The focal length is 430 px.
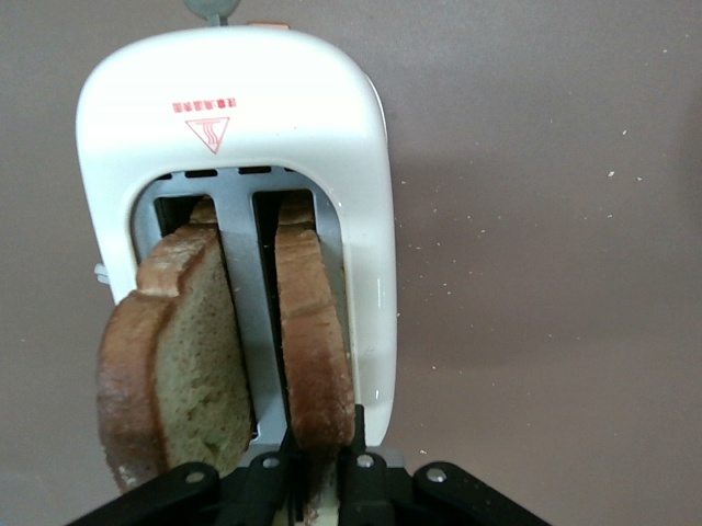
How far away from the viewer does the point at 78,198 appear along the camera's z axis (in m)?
0.333

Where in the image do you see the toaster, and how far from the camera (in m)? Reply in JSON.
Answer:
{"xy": [362, 197], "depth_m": 0.169}

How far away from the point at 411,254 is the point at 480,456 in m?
0.229

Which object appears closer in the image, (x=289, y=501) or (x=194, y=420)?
(x=289, y=501)

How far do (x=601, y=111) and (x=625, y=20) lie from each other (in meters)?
0.057

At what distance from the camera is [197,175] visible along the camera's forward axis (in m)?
0.170

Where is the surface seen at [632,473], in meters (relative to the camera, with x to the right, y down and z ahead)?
(0.282, 0.210, 0.428)

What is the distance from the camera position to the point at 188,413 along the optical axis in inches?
5.65

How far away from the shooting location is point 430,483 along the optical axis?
0.347 feet

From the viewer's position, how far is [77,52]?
0.963ft

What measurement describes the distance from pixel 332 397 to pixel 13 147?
34.3cm

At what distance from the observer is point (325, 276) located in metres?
0.149

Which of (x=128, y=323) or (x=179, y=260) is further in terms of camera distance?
(x=179, y=260)

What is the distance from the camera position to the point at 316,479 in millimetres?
126

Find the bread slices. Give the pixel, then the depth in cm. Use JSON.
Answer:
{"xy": [318, 340], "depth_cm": 12.8}

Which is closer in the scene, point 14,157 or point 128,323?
point 128,323

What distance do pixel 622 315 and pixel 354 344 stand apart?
28.7cm

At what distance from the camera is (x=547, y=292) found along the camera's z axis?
356 mm

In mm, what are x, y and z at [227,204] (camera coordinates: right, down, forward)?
(-52, -26, 173)
